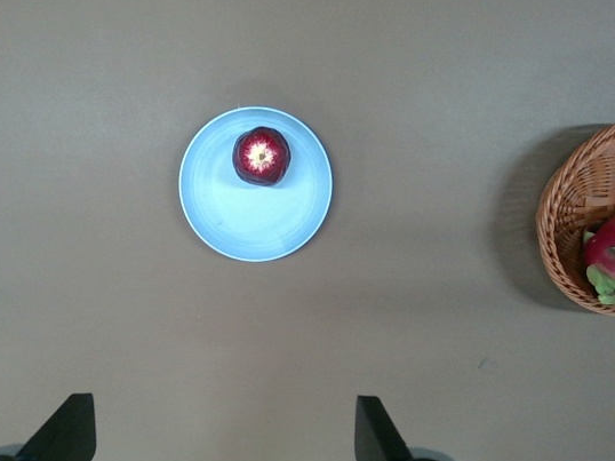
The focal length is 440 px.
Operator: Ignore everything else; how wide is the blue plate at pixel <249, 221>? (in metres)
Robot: roughly 0.201 meters
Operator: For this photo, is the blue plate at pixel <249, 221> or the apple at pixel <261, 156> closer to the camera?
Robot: the apple
